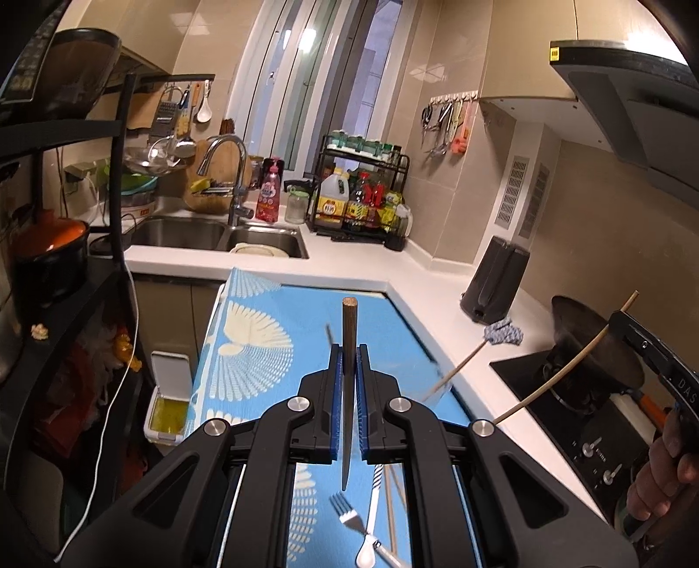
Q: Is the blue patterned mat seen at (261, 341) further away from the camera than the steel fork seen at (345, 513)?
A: Yes
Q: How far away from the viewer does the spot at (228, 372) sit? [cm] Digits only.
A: 41.7
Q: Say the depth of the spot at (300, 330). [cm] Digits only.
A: 58.6
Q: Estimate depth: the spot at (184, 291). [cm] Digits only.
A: 66.5
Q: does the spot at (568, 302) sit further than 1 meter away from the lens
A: No
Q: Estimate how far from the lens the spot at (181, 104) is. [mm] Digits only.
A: 801
